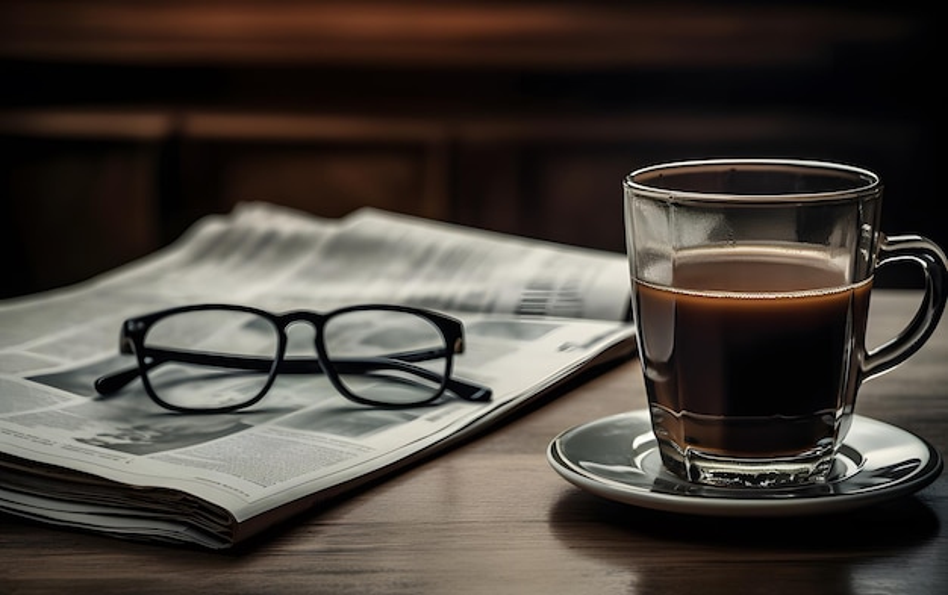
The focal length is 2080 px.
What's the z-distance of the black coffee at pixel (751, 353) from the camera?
699 millimeters
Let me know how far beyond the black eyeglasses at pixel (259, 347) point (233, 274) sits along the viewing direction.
153 millimeters
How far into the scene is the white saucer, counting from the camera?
694 millimeters
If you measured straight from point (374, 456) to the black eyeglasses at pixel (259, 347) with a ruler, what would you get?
202 millimeters
